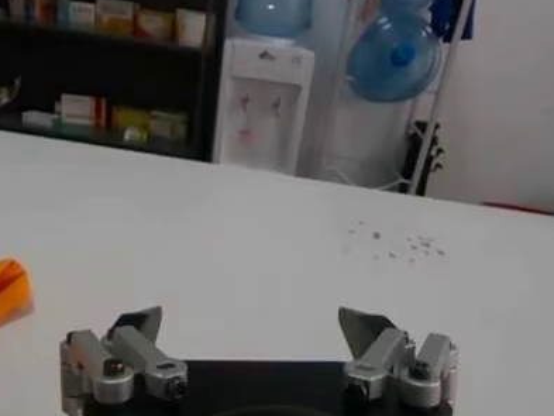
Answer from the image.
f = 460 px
Along the viewing direction, how far away is the point at <315, 20>? Reply in plain English.
Looking through the camera, the point at <315, 20> is about 177 cm away.

how far is it the point at <17, 205> to the point at <308, 147>
Reply in plain English.
Measured in 3D, the distance from the point at <17, 205> to the point at <308, 147> is 158 cm.

Measure the point at <34, 350> to the point at <415, 59>, straight line. Reply in plain English.
The distance separating the point at <34, 350> and the point at <415, 59> is roughly 136 cm.

From the camera's point of view, is the point at <361, 175> or the point at <17, 205> farther away? Reply in plain English.
Of the point at <17, 205> and the point at <361, 175>, the one with the larger depth is the point at <361, 175>.

From where the camera stands, is the point at <415, 59> or the point at <308, 147> closer? Reply in plain English.
Of the two, the point at <415, 59> and the point at <308, 147>, the one nearest the camera is the point at <415, 59>.

